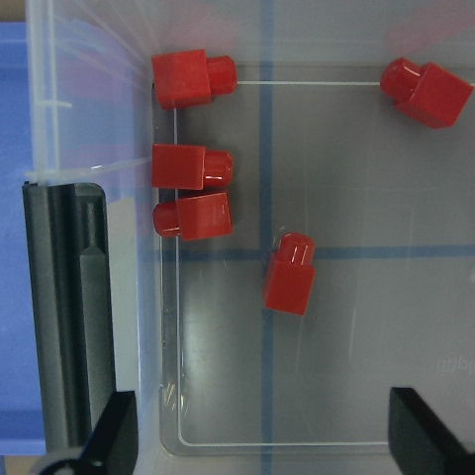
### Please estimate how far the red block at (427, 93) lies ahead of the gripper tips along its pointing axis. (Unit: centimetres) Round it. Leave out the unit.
17

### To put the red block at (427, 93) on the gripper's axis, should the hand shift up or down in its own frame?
up

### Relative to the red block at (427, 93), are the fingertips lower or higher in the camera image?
lower

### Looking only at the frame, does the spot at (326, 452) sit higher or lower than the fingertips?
lower

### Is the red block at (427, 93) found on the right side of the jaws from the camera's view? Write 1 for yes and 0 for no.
1

